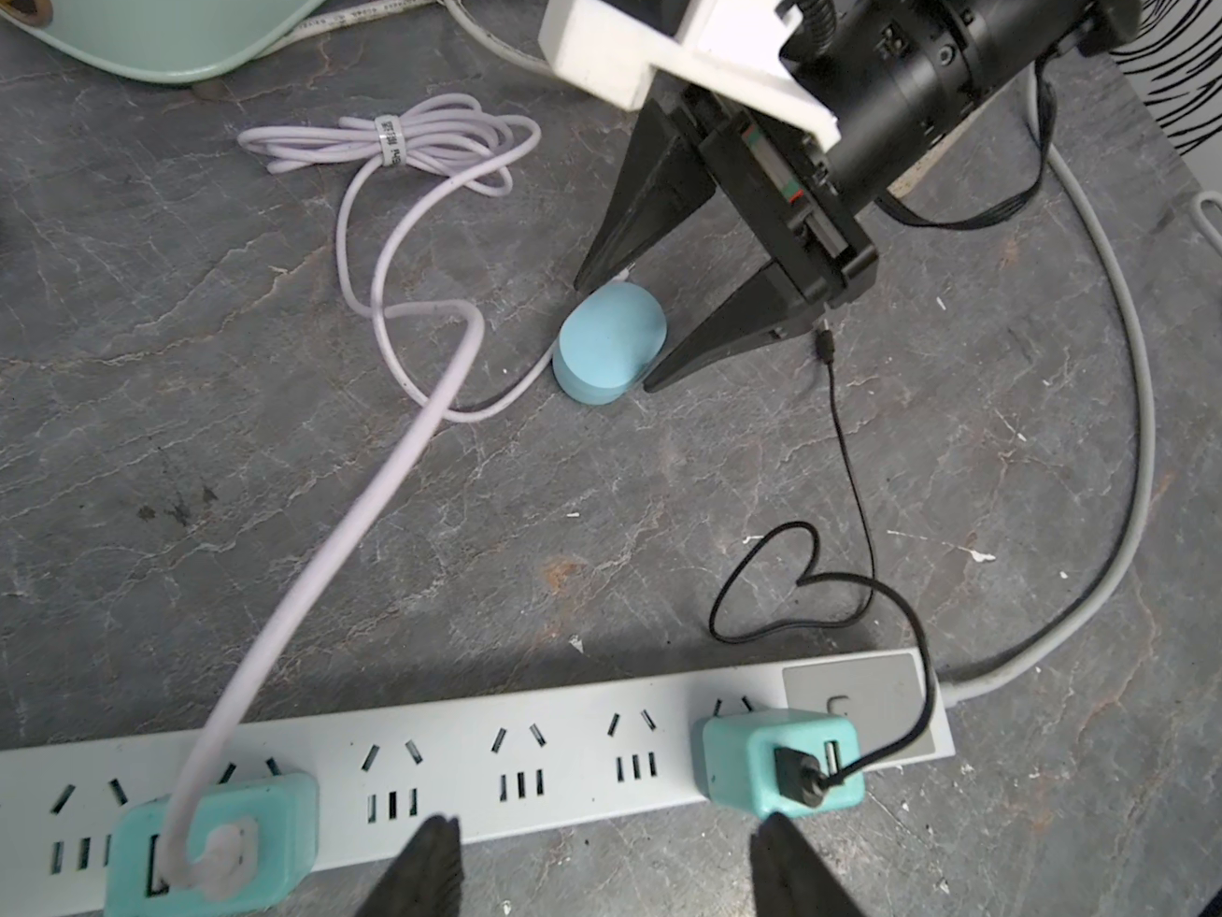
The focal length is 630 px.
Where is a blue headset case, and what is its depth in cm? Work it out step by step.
Pixel: (604, 354)
Edges: (562, 389), (654, 297)
Span in pixels = √((654 - 562)² + (389 - 297)²) = 130 px
Actual span ≈ 6.2 cm
Depth = focal length × actual span / span in pixels = 630 × 6.2 / 130 = 30.0 cm
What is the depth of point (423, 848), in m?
0.084
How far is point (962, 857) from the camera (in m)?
0.284
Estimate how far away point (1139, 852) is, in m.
0.310
